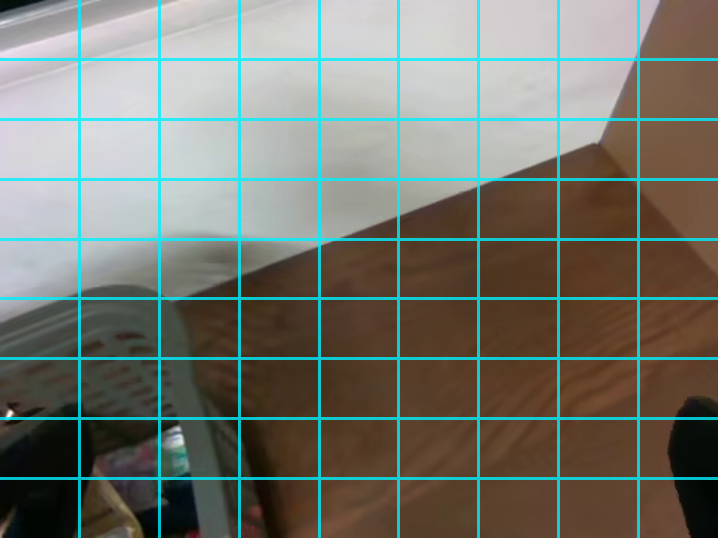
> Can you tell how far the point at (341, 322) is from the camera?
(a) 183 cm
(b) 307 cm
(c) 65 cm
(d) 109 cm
(c) 65 cm
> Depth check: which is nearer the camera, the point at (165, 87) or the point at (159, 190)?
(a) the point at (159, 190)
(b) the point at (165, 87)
(b) the point at (165, 87)
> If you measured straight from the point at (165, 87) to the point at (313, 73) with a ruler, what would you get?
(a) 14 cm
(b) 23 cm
(a) 14 cm
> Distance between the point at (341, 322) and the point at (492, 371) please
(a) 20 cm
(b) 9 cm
(a) 20 cm
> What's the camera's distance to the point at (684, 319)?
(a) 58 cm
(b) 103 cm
(a) 58 cm
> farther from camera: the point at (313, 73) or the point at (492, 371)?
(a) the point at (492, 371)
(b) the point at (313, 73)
(a) the point at (492, 371)
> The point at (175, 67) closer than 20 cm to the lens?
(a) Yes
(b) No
(b) No
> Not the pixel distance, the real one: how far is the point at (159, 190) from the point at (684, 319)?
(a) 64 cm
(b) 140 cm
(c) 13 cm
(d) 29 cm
(a) 64 cm
